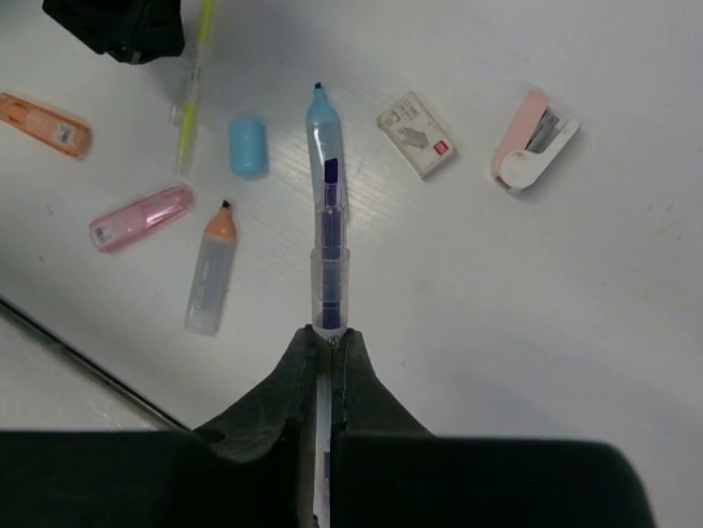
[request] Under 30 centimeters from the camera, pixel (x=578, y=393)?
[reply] no
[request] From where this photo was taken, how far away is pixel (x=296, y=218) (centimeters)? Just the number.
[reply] 38.7
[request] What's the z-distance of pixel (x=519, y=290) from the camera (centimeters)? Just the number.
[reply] 36.7
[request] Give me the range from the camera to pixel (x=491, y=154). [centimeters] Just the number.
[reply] 36.9
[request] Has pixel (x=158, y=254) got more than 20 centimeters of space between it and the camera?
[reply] yes
